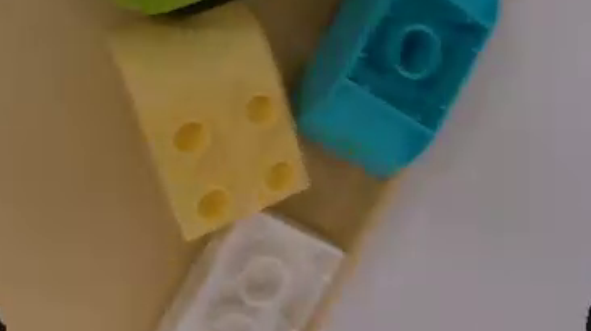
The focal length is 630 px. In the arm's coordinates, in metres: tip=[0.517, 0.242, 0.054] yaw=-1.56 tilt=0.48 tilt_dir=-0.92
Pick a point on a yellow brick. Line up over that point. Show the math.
Yellow brick: pixel (201, 73)
Where the gripper would land: (204, 206)
Gap right in the image ≈ 0.001 m
Gap up in the image ≈ 0.029 m
Image right, in the arm's axes = (cos(yaw), sin(yaw)) = (cos(-1.56), sin(-1.56)) = (0.011, -1.000)
Image up, in the arm's axes = (-sin(yaw), cos(yaw)) = (1.000, 0.011)
Move = gap right × image right + gap up × image up = 0.001 × (0.011, -1.000) + 0.029 × (1.000, 0.011) = (0.029, -0.001) m
Goal = tip + move = (0.517, 0.242) + (0.029, -0.001) = (0.546, 0.241) m
Distance to move = √(0.029² + (-0.001)²) = 0.029 m
Lined up already (within 0.02 m)? 0.029 ≥ 0.02, so no
